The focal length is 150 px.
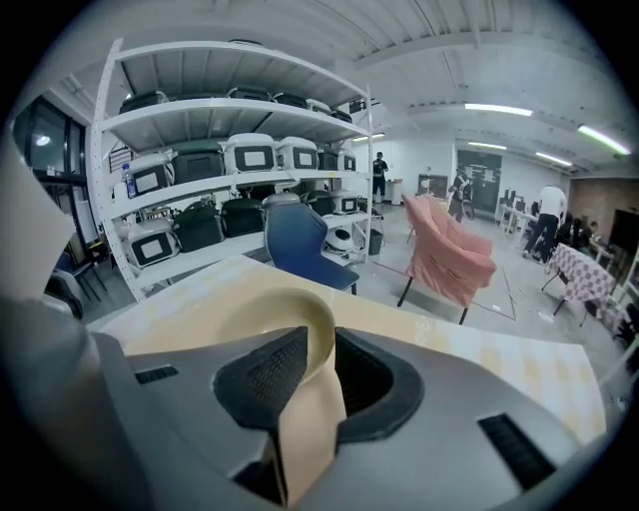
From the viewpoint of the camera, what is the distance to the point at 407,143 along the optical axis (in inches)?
141.48

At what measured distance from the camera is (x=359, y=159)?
4.438 meters

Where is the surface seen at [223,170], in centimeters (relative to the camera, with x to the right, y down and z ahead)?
(-56.6, -48.0, 69.7)

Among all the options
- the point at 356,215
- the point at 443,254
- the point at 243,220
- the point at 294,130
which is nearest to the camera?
the point at 443,254

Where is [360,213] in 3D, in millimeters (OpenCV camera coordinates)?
(427, -460, 1610)

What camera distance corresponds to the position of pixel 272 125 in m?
0.902

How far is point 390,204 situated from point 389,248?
3205mm

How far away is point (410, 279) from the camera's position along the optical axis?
43.61 inches

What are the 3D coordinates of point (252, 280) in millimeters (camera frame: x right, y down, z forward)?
(-142, 54, 284)

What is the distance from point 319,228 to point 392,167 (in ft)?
15.375

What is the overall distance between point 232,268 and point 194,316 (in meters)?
0.155

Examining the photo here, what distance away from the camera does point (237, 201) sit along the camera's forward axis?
0.907m

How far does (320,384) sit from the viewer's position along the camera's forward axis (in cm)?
11.8

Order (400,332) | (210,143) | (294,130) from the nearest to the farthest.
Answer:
(400,332)
(210,143)
(294,130)

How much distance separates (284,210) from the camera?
92.4cm

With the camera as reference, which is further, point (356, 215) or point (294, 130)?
point (356, 215)

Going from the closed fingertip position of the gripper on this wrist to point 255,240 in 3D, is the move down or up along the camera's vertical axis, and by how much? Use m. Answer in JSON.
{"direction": "up", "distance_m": 0.147}

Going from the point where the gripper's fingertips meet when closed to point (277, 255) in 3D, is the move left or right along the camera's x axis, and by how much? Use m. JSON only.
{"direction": "left", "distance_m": 0.269}

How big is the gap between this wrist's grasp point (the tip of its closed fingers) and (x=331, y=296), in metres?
0.130

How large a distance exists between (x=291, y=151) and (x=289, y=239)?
0.575 metres

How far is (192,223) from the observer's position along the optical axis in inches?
27.68

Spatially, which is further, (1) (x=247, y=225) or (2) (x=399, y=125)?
(2) (x=399, y=125)

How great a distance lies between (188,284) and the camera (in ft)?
0.890

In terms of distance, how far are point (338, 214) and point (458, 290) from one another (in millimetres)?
1210

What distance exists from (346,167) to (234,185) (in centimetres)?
111.3

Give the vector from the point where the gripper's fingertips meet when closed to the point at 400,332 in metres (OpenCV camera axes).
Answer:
(0.105, 0.045, 0.056)

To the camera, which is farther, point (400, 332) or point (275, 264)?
point (275, 264)
